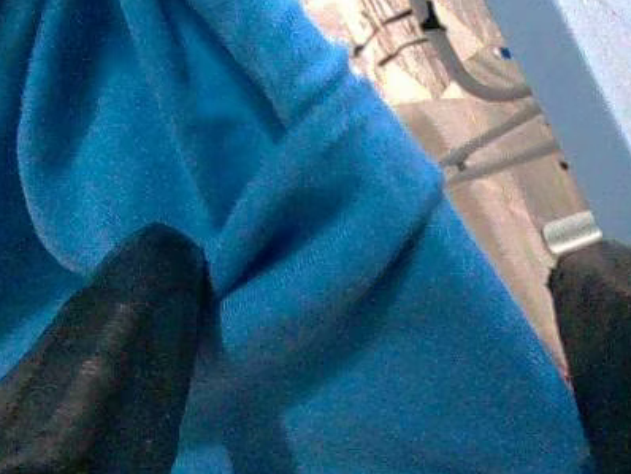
Please report the distance between the lens and the point at (395, 240). Use millimetres. 89
Please report the distance between the lens and the point at (270, 390). Use millimetres. 104
Please report the distance between the lens and the point at (210, 214). Use millimetres. 103
Please report the distance between the lens and the point at (549, 452). Use millimetres. 91
Please report the distance between the lens and the point at (206, 187). Use millimetres. 102
